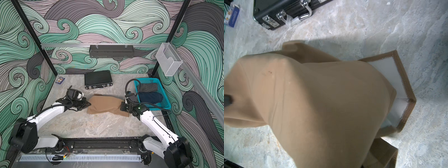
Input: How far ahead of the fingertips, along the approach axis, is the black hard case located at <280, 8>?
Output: ~291 mm
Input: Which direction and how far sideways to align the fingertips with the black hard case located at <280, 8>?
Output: 193 mm left
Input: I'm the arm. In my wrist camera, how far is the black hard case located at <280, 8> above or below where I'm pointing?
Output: 151 mm up
